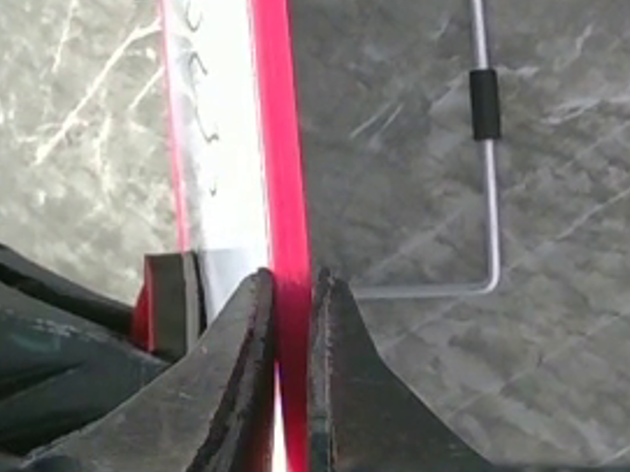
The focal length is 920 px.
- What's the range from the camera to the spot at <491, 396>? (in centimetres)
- roughly 34.3 centimetres
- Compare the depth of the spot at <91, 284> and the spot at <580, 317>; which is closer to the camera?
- the spot at <580, 317>
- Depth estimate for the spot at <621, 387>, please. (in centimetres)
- roughly 31.1 centimetres
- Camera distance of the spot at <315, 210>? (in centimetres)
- roughly 39.4 centimetres
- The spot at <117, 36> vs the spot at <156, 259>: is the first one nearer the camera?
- no
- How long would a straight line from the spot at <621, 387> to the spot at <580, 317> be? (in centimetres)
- roughly 2.7 centimetres
